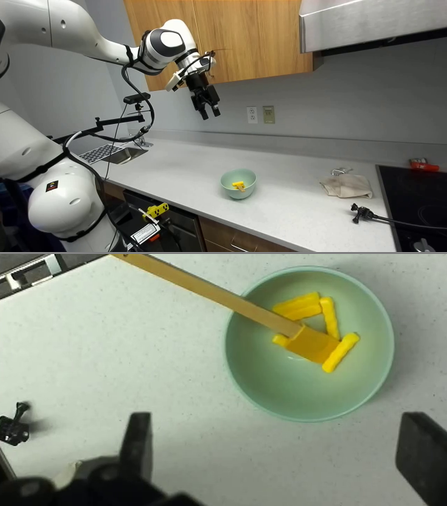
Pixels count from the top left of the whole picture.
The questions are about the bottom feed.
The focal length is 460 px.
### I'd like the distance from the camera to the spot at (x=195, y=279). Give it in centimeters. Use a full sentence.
Seen from the camera, the spot at (x=195, y=279) lies at a depth of 41.2 centimeters.

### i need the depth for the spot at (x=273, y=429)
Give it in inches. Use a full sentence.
Along the camera's viewing axis, the spot at (x=273, y=429) is 24.3 inches out.

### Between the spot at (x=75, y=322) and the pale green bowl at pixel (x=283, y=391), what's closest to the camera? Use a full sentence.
Between the spot at (x=75, y=322) and the pale green bowl at pixel (x=283, y=391), the one more in the foreground is the pale green bowl at pixel (x=283, y=391).

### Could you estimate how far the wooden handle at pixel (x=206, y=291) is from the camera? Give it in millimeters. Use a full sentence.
In camera coordinates, the wooden handle at pixel (x=206, y=291) has a depth of 420 millimeters.

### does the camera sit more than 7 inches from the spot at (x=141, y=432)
no

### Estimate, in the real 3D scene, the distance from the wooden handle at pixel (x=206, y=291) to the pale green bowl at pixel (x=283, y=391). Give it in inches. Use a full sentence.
Measured in 3D, the distance from the wooden handle at pixel (x=206, y=291) to the pale green bowl at pixel (x=283, y=391) is 6.2 inches.

